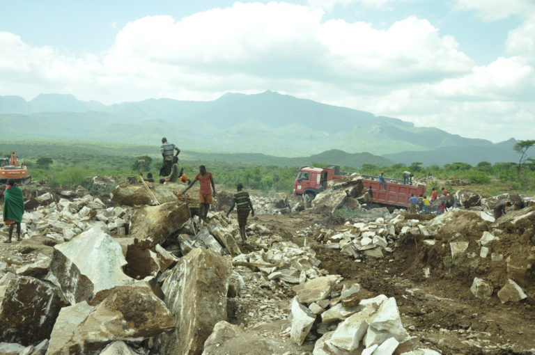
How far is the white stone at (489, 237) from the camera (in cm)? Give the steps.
Edges: (481, 244), (498, 237)
Real size ≈ 33.7 cm
Size in the image = sqrt((498 - 481)^2 + (244 - 237)^2) = 18 px
Focal length ≈ 400 px
Depth = focal length * real size / size in the image = 400 * 33.7 / 18 = 748.9 cm
